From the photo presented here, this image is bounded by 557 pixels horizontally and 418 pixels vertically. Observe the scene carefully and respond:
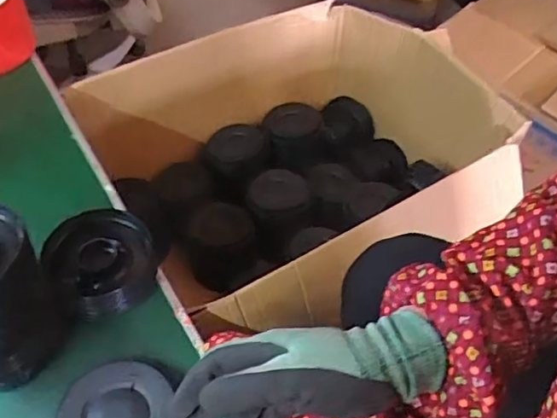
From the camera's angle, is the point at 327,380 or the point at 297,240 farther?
the point at 297,240

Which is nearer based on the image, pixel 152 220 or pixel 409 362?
pixel 409 362

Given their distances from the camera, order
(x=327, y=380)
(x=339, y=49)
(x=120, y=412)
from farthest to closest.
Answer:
(x=339, y=49) > (x=120, y=412) > (x=327, y=380)

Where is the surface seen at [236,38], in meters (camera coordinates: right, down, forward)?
(-0.076, -0.308, 1.059)

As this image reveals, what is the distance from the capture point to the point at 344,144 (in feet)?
3.964

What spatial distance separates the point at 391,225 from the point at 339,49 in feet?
1.630

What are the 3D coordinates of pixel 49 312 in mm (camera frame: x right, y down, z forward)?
(-231, 104, 573)

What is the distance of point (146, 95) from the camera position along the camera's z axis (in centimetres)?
104.9

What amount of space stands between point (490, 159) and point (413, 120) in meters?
0.416

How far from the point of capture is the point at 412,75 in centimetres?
117.7

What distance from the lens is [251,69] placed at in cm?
115.2

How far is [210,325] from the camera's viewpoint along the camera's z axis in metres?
0.679

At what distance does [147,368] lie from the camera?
1.872 feet

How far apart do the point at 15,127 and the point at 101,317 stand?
50.6cm

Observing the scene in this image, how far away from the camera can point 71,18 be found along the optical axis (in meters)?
1.533

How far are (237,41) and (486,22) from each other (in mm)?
905

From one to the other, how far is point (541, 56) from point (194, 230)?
3.672 ft

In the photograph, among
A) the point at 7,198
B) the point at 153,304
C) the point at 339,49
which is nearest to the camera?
the point at 153,304

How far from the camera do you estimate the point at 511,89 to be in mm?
1525

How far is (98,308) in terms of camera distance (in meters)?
0.606

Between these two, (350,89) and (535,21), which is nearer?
(350,89)

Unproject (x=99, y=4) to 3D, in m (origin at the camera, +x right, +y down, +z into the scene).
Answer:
(-0.461, -0.525, 1.499)

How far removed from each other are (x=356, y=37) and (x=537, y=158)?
0.749 metres
